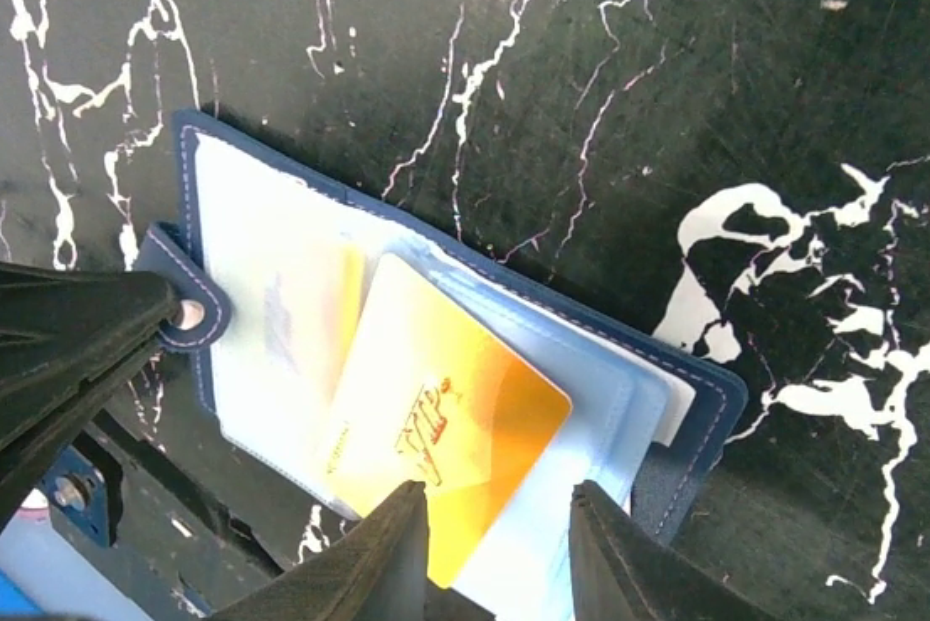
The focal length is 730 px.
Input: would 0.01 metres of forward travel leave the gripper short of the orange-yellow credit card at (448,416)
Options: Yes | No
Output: Yes
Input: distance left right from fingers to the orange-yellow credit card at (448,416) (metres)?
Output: 0.006 metres to the left
